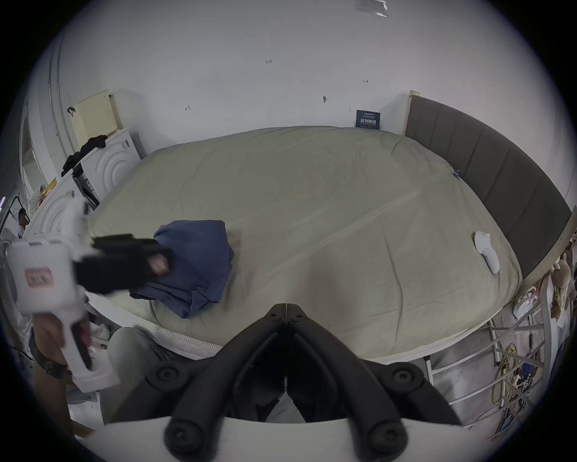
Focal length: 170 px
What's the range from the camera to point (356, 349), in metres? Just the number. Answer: 0.212
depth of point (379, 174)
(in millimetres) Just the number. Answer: 498
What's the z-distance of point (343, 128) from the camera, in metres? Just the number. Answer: 0.904
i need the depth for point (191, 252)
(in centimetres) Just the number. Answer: 25.8
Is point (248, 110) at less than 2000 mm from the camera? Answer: Yes
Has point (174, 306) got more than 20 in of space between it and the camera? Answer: No
